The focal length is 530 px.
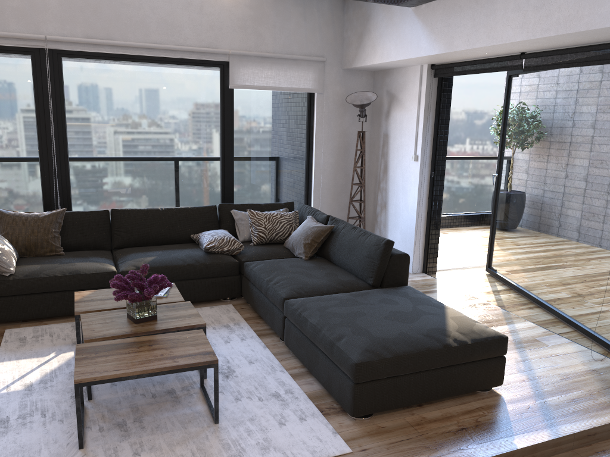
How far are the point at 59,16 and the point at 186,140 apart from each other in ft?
4.95

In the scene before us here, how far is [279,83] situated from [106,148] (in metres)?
1.83

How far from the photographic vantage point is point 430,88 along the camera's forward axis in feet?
16.5

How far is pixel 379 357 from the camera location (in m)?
2.69

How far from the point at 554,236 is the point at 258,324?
8.42ft

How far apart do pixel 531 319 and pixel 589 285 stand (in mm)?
558

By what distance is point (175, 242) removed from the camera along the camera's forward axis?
482 cm

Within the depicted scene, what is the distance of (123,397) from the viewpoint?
2875 mm

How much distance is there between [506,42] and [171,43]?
3.01 m

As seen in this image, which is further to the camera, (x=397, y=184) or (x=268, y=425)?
(x=397, y=184)

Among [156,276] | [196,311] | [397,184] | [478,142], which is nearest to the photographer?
[156,276]

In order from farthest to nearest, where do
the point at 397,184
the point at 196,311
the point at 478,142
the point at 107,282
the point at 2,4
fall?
the point at 478,142, the point at 397,184, the point at 2,4, the point at 107,282, the point at 196,311

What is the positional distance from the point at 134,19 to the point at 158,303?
288 centimetres

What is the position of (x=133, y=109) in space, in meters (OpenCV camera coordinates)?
(-1.63, -1.22, 5.03)

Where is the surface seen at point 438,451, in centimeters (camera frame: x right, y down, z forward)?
(63, 102, 250)

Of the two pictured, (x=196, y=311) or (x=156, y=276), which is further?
(x=196, y=311)

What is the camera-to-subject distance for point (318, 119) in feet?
18.7

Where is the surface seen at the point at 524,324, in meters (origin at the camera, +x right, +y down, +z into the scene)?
(1.72, 0.68, 4.13)

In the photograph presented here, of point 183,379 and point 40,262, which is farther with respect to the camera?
point 40,262

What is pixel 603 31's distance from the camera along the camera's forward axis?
118 inches

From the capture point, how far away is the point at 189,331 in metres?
2.92

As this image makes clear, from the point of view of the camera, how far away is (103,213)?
15.1 ft

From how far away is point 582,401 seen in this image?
2.98 meters
